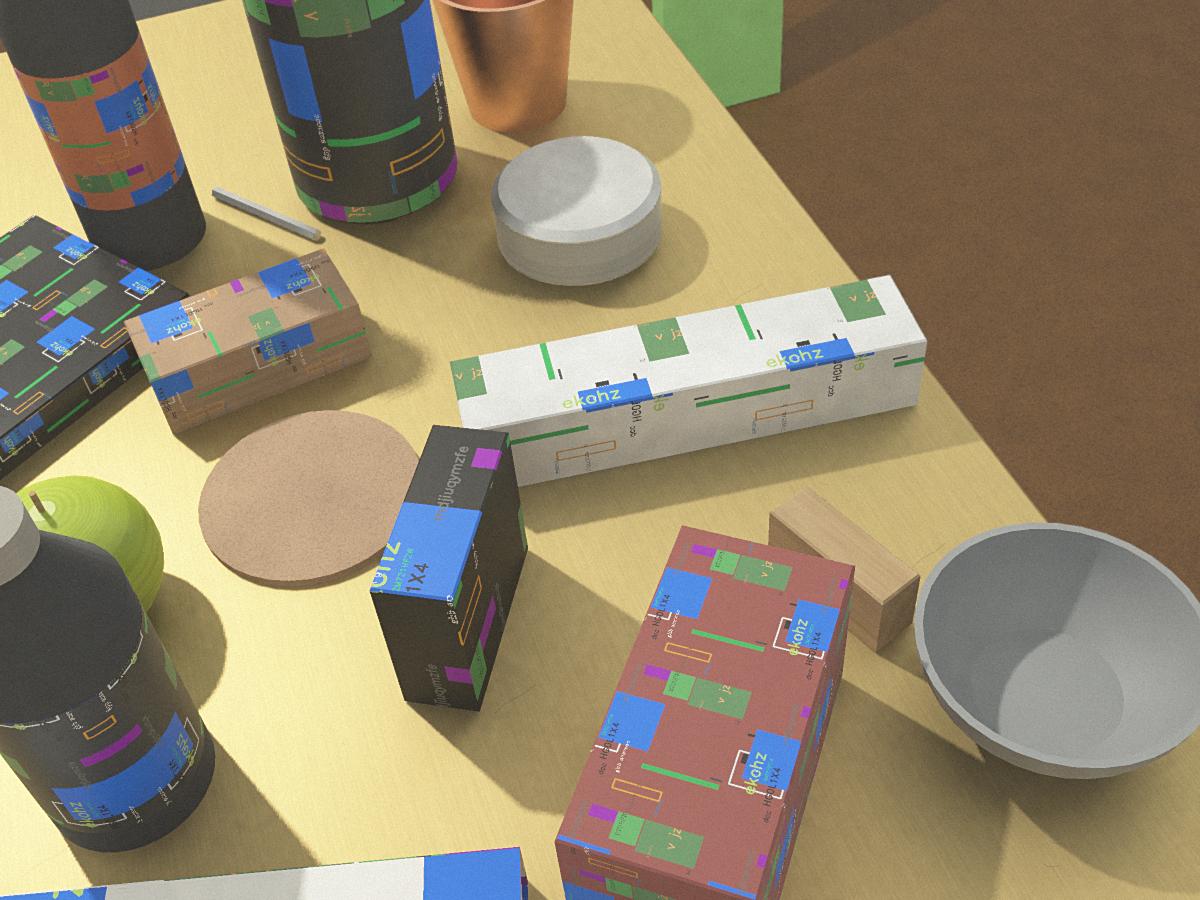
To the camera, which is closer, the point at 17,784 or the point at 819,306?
the point at 17,784

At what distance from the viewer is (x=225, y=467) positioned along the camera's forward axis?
60.4 cm

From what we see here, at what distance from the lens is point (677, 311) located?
2.165 ft

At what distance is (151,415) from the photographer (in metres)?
0.64

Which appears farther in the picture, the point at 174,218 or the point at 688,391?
the point at 174,218

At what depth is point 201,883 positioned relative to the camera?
44.8cm

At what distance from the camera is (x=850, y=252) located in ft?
6.61

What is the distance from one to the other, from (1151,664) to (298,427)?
36.9cm

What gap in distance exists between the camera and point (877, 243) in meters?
2.02

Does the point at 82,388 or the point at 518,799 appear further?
the point at 82,388

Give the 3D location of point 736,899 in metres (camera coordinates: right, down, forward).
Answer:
(0.039, 0.128, 0.389)

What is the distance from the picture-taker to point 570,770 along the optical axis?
1.630 ft

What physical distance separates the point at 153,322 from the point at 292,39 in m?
0.15

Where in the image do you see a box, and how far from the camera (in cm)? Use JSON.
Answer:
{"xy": [249, 339], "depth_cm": 61.3}

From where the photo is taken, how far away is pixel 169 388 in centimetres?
60.7

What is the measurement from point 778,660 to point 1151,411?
1.48 meters

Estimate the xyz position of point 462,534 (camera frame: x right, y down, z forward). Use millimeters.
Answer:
(-48, 30, 481)

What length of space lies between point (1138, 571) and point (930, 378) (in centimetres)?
14.9
